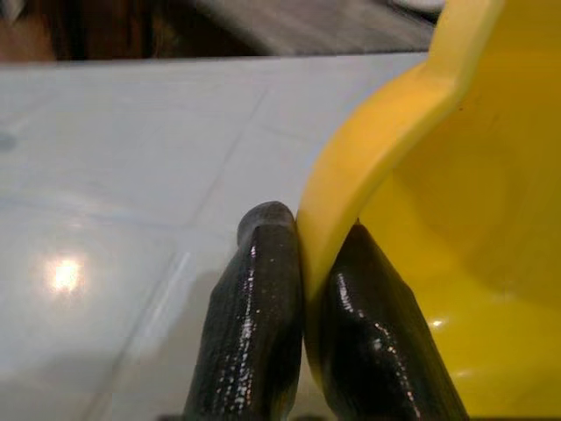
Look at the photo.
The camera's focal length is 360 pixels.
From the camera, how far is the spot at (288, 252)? 6.8 centimetres.
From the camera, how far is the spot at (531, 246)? 13.5 centimetres.
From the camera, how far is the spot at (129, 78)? 24.1 centimetres.
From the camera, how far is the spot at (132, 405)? 10.2 centimetres.
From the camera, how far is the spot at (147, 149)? 19.0 centimetres.
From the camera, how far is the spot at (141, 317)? 12.2 centimetres.
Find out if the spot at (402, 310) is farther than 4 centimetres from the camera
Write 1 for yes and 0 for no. 1
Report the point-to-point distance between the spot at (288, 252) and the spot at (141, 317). 7.9 centimetres.
